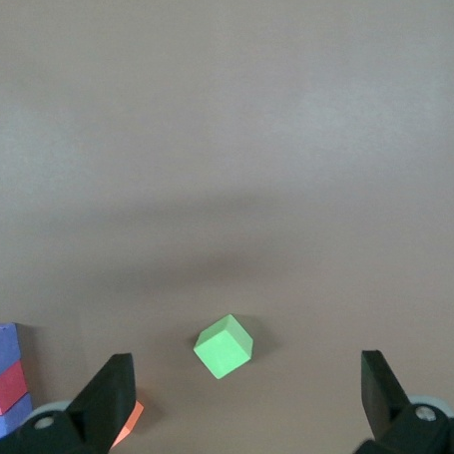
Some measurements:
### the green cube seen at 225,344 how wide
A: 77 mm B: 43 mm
A: 77 mm

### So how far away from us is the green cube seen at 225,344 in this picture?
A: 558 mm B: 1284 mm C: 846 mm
A: 558 mm

